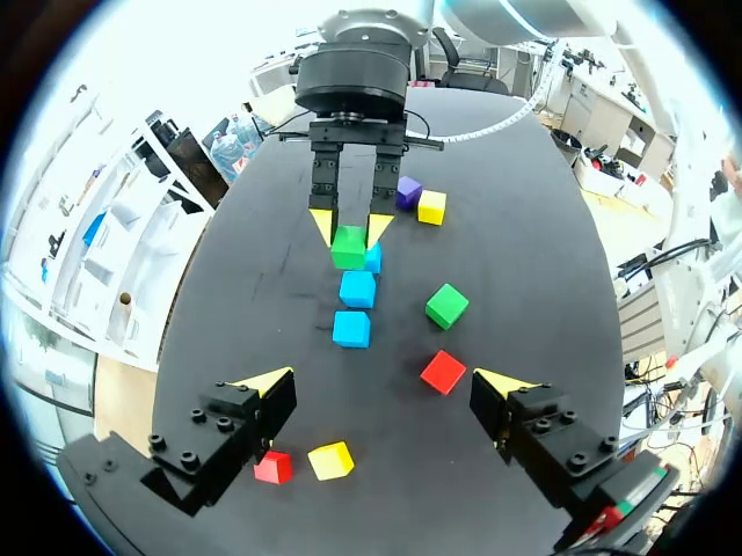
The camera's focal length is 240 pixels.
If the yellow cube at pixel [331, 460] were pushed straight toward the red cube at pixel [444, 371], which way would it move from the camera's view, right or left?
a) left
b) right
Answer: b) right
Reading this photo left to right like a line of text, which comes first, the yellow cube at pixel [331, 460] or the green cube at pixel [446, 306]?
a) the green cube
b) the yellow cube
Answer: b) the yellow cube
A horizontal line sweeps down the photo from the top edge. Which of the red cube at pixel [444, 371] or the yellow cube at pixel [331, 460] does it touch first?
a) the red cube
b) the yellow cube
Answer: a) the red cube
